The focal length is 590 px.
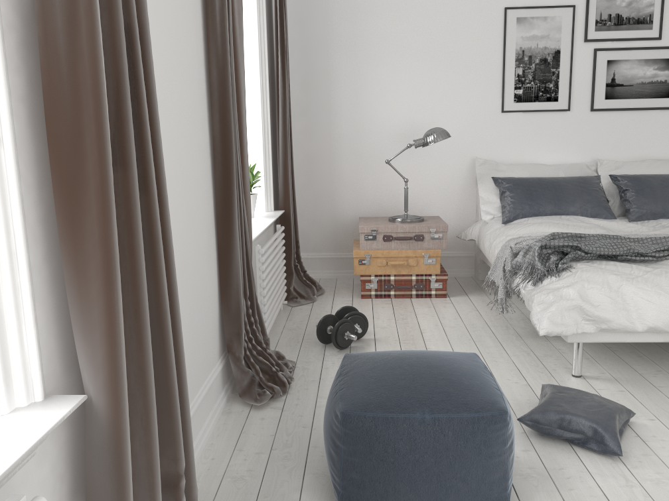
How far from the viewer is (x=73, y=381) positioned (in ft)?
4.30

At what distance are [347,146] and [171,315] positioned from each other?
11.9 ft

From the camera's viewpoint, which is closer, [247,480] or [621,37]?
[247,480]

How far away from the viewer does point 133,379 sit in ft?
4.27

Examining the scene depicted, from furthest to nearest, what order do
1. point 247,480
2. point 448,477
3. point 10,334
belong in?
point 247,480 → point 448,477 → point 10,334

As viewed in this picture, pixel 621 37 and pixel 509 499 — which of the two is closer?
pixel 509 499

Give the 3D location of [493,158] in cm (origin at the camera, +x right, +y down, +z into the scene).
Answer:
(131, -76, 487)

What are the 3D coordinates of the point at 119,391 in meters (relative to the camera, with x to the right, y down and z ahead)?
(-0.43, 0.28, 1.18)

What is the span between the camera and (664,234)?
11.5ft

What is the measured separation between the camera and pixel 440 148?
4.87 m

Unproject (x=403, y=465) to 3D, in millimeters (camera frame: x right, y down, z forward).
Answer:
(202, 634, 1735)

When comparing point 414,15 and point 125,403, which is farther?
point 414,15

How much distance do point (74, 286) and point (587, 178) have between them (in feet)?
13.5

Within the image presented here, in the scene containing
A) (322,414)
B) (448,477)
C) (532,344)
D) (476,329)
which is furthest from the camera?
(476,329)

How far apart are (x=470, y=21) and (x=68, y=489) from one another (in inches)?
175

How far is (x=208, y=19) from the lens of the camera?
2418 mm

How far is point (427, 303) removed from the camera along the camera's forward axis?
4.24 meters

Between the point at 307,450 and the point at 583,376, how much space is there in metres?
1.49

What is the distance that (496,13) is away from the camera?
4.66 metres

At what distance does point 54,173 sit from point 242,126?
5.68ft

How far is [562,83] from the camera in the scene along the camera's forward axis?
473 centimetres

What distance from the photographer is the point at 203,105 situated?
2.43 metres

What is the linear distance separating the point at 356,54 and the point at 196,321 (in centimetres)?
318
